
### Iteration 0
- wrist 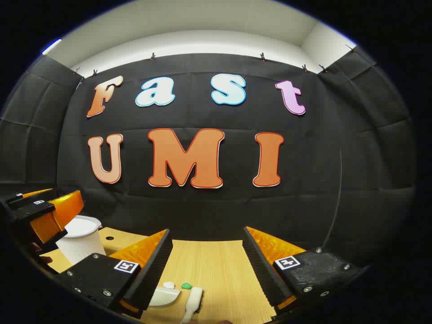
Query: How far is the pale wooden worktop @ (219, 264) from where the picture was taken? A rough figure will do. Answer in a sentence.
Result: Its depth is about 46 cm.
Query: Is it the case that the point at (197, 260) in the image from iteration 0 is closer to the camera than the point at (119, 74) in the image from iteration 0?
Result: Yes.
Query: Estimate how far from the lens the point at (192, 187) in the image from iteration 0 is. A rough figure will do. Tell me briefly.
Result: About 63 cm from the camera.

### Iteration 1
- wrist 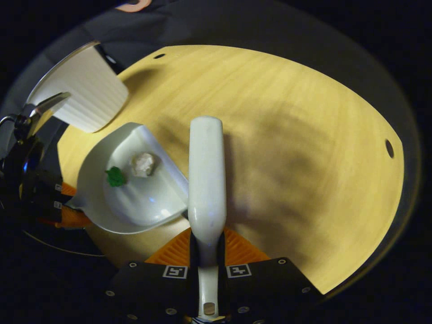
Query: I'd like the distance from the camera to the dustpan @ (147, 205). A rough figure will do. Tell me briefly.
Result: Estimated at 20 cm.
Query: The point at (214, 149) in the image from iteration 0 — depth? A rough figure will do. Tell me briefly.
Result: 62 cm from the camera.

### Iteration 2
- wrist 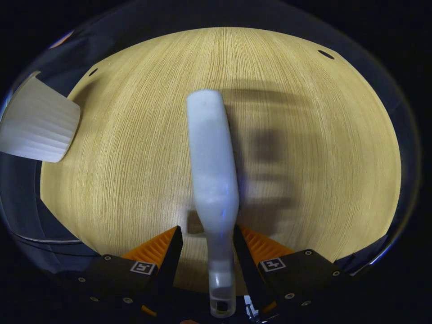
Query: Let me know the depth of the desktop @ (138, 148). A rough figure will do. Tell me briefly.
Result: 17 cm or so.
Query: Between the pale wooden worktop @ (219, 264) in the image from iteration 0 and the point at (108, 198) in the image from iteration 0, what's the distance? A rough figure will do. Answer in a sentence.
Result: It's about 67 cm.
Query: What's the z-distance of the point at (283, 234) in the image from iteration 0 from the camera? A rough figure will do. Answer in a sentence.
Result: I'd say 67 cm.
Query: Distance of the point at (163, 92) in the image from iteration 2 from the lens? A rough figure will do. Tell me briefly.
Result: Approximately 18 cm.
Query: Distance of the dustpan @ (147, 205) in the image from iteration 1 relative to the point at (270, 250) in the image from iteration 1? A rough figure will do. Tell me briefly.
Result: Around 20 cm, point to point.
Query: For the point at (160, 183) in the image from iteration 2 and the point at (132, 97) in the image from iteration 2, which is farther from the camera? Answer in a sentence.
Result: The point at (132, 97) in the image from iteration 2 is deeper.
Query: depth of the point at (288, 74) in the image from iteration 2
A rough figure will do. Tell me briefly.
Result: Around 17 cm.
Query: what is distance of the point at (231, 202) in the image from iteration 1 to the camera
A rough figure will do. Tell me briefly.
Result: Around 18 cm.
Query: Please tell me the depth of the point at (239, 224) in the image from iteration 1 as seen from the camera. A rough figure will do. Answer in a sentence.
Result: It's about 17 cm away.
